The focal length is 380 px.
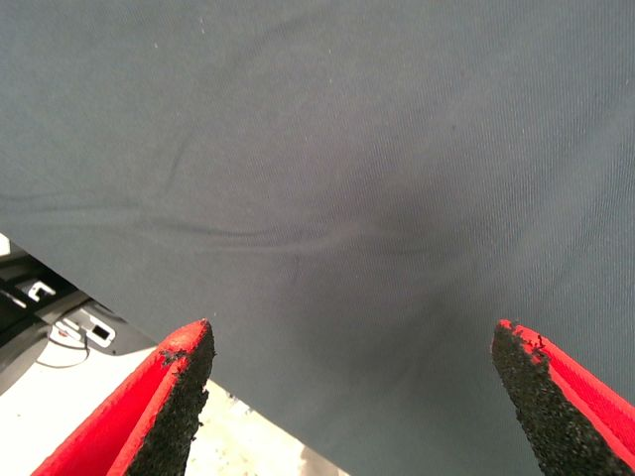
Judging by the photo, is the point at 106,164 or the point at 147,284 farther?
the point at 147,284

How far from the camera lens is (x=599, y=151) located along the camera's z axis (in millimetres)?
166

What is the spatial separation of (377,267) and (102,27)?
165 millimetres

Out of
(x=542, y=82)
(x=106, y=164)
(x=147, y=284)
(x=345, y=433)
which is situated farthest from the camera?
(x=345, y=433)

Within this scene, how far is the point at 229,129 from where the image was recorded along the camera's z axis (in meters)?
0.175

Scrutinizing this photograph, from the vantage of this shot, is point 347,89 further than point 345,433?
No

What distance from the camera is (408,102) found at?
166mm

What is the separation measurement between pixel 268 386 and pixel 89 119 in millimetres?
167

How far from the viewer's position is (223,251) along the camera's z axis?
0.196 m

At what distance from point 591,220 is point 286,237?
14.4 centimetres

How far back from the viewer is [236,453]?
5.258 feet

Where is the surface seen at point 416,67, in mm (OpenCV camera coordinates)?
(40, -75, 161)

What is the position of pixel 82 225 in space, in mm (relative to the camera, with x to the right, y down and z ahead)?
(-124, -10, 197)

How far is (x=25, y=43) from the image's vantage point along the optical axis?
6.65 inches

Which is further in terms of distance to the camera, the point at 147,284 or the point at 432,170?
the point at 147,284

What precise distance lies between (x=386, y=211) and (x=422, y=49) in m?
0.071

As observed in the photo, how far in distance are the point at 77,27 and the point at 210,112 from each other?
0.067 m

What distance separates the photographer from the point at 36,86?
0.175 metres

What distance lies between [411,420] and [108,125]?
224 millimetres

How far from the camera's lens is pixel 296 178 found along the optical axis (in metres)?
0.180

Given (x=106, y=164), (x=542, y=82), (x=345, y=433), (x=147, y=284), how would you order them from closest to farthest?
1. (x=542, y=82)
2. (x=106, y=164)
3. (x=147, y=284)
4. (x=345, y=433)

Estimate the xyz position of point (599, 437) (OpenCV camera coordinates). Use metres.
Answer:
(0.046, 0.032, 0.063)

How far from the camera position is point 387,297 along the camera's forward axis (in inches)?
7.74
